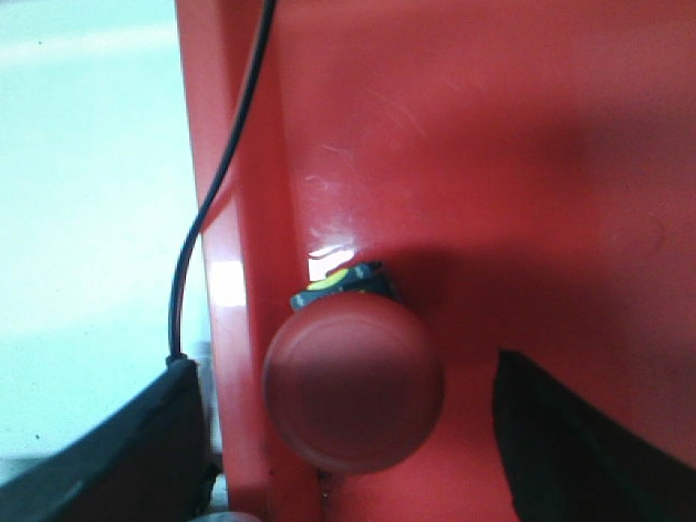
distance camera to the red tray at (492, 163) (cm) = 18
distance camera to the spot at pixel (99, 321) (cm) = 20
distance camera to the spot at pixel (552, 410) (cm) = 9
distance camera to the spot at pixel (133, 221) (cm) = 20
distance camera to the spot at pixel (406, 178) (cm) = 19
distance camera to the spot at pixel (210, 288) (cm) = 16
